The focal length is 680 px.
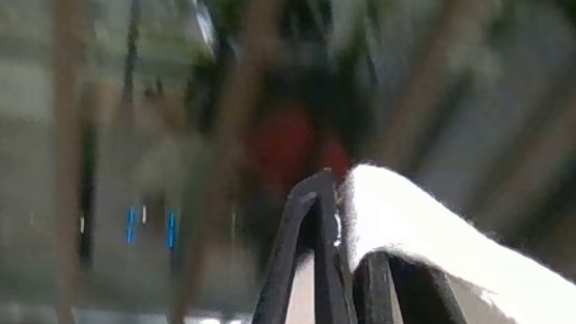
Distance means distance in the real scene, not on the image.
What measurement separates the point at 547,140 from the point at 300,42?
247 mm

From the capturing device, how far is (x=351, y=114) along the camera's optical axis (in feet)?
1.897

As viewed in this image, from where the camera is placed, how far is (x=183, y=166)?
2.027 feet

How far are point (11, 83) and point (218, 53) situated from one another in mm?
167

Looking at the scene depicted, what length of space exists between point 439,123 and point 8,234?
43.6cm

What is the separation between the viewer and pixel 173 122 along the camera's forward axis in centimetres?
57.6

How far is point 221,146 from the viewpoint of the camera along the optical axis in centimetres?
59.7

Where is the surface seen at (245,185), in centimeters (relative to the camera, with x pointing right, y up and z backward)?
(-4.1, -2.3, -63.9)

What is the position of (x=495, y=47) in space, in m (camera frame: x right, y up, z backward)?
(0.160, 0.088, -0.530)

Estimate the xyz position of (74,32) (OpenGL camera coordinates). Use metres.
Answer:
(-0.158, 0.094, -0.505)

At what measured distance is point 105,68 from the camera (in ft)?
1.744

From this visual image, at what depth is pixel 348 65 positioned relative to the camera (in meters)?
0.540

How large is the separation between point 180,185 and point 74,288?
0.713ft

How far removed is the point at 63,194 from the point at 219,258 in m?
0.179

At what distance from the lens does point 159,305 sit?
2.611 feet

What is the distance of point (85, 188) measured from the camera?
2.065 feet

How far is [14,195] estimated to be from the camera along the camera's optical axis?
63.4 centimetres

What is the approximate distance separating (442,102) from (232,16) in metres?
0.190
